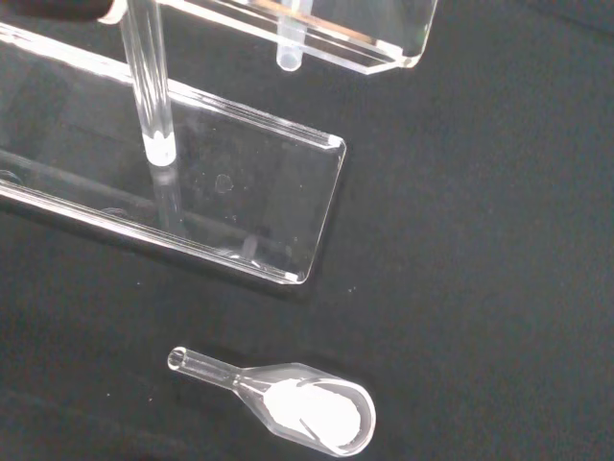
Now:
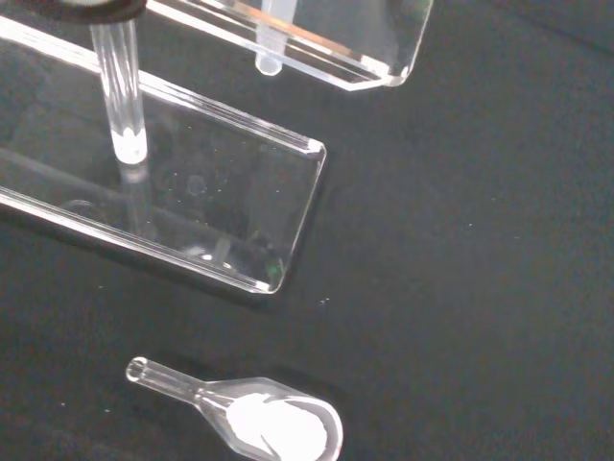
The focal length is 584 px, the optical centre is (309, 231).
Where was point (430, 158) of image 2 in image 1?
[447, 148]
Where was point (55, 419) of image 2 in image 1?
[101, 408]
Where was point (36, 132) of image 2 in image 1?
[72, 140]
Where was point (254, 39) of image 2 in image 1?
[276, 31]
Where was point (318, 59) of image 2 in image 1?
[337, 45]
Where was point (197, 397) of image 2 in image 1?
[235, 383]
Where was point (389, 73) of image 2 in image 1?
[403, 54]
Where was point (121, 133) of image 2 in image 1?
[152, 136]
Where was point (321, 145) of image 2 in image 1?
[341, 140]
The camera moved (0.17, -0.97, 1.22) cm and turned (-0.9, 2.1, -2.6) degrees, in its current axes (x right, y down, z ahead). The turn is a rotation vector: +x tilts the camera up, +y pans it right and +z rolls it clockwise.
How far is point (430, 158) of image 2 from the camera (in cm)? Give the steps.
In image 1: (447, 148)
Lens distortion: small
Corrected for the turn = (447, 148) rotated by (0.9, -2.1, 2.6) degrees = (429, 145)
Disparity in y = 145 - 158 = -13 px
Pixels from centre = 145 - 231 = -86 px
Depth = (focal length * move down - pixels from centre * move ahead) / disparity = (584 * (-0.97) - (-86) * 1.22) / (-13) = (-566.48 - (-104.92)) / (-13) = -461.56 / (-13) = 35.5 cm
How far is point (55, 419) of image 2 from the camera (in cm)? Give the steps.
In image 1: (101, 408)
Lens distortion: small
Corrected for the turn = (101, 408) rotated by (0.9, -2.1, 2.6) degrees = (70, 390)
Disparity in y = 390 - 419 = -29 px
Pixels from centre = 390 - 231 = 159 px
Depth = (focal length * move down - pixels from centre * move ahead) / disparity = (584 * (-0.97) - 159 * 1.22) / (-29) = (-566.48 - 193.98) / (-29) = -760.46 / (-29) = 26.2 cm
